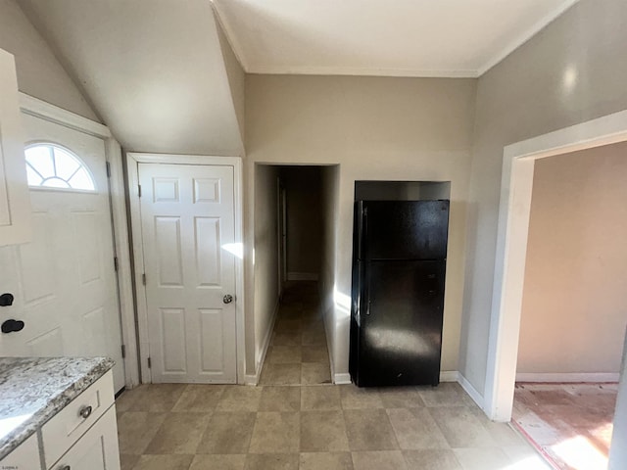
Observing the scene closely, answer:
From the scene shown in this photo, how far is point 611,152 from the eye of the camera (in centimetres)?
240

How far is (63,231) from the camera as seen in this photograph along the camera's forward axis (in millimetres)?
1813

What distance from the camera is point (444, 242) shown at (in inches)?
90.7

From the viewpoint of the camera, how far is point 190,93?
186 cm

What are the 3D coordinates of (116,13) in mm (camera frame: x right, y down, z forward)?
(-1029, -1156, 1472)

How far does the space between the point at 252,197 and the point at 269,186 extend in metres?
1.14

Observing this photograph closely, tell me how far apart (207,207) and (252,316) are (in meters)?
1.04

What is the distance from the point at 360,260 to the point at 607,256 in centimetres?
226

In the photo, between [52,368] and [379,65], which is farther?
[379,65]

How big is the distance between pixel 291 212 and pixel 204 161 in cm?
388

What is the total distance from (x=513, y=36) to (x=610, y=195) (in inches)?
67.0

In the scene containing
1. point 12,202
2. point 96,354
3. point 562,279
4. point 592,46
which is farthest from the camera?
point 562,279

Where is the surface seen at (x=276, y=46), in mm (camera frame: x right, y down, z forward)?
(-259, -1328, 1989)

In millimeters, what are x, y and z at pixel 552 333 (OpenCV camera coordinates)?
(2212, 913, 2619)

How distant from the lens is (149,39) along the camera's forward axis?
158 cm

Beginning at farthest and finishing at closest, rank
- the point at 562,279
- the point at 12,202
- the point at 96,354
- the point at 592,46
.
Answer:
1. the point at 562,279
2. the point at 96,354
3. the point at 592,46
4. the point at 12,202

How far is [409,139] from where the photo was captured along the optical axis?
7.86 feet

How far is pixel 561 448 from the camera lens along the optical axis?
1.90 metres

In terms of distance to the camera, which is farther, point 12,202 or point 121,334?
point 121,334

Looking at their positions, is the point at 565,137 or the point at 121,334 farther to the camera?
the point at 121,334

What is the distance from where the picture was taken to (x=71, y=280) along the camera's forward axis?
1.88 metres

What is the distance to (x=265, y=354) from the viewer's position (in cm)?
305

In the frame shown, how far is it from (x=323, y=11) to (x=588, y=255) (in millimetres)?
2953
